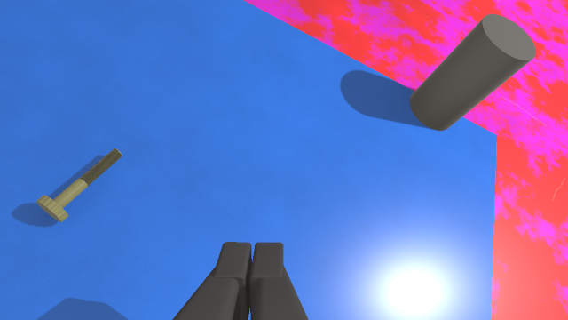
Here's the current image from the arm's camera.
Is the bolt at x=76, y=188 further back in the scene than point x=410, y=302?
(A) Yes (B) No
B

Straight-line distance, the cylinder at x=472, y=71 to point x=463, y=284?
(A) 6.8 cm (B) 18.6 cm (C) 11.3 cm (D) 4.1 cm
C

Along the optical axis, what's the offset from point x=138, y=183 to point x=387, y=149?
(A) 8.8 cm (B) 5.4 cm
B

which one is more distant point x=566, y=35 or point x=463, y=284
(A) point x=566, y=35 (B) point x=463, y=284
A

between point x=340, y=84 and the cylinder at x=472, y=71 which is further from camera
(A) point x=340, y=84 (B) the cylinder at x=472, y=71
A

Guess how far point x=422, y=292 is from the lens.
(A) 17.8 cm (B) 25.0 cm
A

